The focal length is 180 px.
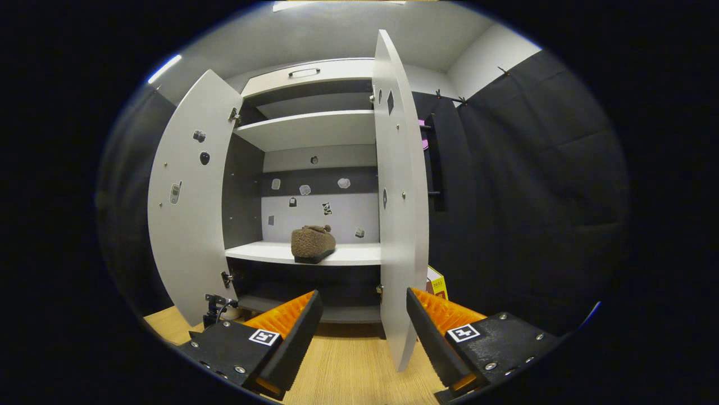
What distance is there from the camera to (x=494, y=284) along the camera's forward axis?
63.4cm

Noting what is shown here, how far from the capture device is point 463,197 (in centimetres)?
85.1

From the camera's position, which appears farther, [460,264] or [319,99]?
[460,264]

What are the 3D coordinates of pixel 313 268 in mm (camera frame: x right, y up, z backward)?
(-189, -282, -667)

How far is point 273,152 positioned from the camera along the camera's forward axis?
724 millimetres

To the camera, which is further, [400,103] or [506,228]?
[506,228]

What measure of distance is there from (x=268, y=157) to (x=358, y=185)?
1.471ft

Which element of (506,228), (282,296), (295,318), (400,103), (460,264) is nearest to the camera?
(295,318)

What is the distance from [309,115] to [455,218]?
847 millimetres

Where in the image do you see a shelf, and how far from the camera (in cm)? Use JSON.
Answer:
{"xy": [348, 256], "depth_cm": 46.8}

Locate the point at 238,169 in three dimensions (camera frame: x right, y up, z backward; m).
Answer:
(-0.436, 0.151, -0.520)

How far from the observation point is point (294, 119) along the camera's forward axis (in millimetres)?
458

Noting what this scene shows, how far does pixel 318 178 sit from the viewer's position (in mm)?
720

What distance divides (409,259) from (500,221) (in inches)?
32.16

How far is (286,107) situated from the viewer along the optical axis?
0.58 meters

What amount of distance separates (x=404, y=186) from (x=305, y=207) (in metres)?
0.59

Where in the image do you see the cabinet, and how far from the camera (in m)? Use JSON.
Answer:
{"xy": [306, 129], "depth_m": 0.544}

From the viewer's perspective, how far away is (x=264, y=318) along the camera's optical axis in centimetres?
8.6

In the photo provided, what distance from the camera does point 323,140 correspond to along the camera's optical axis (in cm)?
65.3
